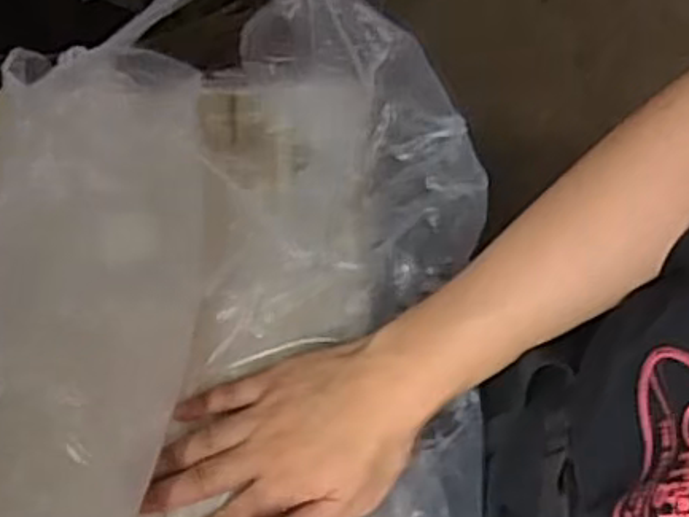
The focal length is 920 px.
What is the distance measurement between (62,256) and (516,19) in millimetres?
1303

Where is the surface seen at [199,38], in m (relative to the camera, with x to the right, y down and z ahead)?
(-0.149, -0.222, 0.960)

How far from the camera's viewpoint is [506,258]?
0.464 metres

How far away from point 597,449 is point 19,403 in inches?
10.88

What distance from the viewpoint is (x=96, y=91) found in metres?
0.508

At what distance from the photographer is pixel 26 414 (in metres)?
0.450

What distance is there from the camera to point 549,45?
164.5 centimetres

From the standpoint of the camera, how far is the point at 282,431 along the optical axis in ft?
1.729

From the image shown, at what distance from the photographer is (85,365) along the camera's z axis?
46.7cm

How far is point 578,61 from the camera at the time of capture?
164.9cm

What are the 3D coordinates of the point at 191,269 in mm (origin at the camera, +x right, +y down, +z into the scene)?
(-90, 8, 543)

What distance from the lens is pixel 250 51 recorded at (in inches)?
23.73

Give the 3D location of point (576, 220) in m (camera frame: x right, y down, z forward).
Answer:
(0.108, -0.017, 0.436)

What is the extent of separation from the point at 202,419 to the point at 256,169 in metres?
0.168

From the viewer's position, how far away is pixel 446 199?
0.596 metres
